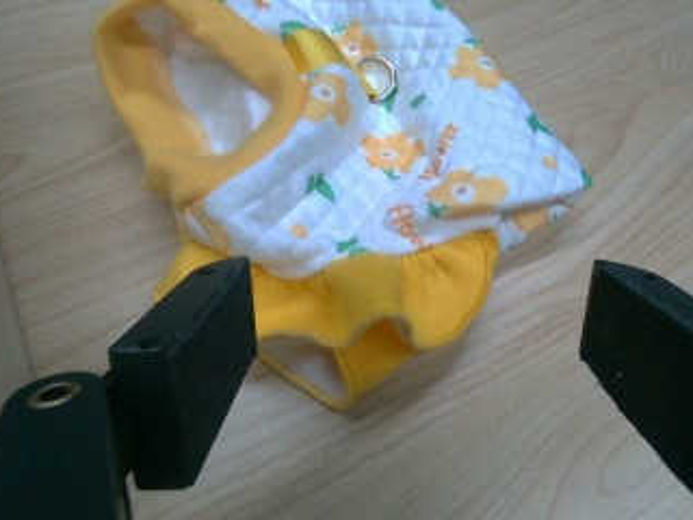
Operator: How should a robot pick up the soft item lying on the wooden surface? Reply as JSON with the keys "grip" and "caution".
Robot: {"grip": "pinch a thick fold of the fabric gently", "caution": "avoid snagging or tearing the cloth"}
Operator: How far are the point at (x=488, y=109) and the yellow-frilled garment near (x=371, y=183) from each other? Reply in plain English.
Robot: Taking depth into account, the point at (x=488, y=109) and the yellow-frilled garment near (x=371, y=183) are 5.8 cm apart.
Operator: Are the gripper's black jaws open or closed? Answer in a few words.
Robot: Open, with a gap between them
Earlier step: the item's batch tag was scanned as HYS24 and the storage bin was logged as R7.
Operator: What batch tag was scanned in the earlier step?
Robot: The batch tag scanned was HYS24.
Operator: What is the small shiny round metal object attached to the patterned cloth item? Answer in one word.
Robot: Ring
